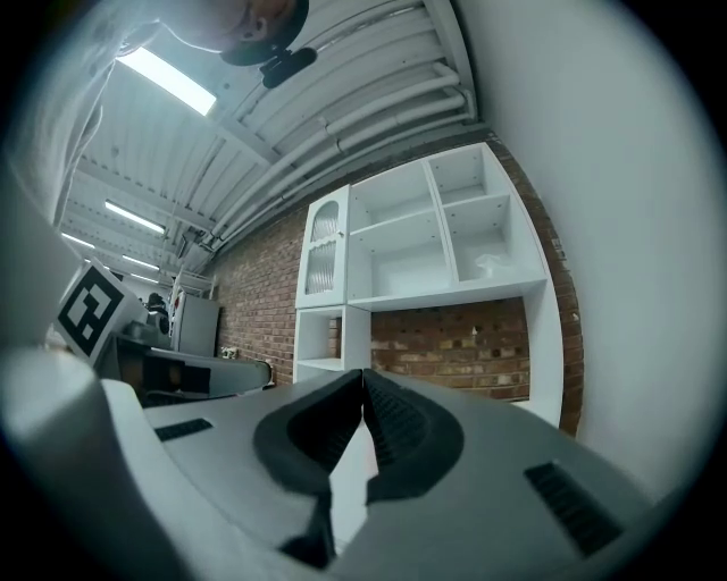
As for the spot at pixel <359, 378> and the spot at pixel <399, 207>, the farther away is the spot at pixel <399, 207>.
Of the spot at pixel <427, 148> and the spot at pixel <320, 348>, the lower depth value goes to the spot at pixel <320, 348>.
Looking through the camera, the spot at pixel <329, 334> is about 0.96 m away.
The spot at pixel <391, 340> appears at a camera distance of 0.84 m.
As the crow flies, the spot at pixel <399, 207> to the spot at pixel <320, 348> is 0.91 m.
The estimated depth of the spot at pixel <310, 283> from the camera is 0.78 m.
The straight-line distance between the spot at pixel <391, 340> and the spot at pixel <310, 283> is 0.49 m.
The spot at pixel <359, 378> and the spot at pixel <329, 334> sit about 0.91 m from each other.
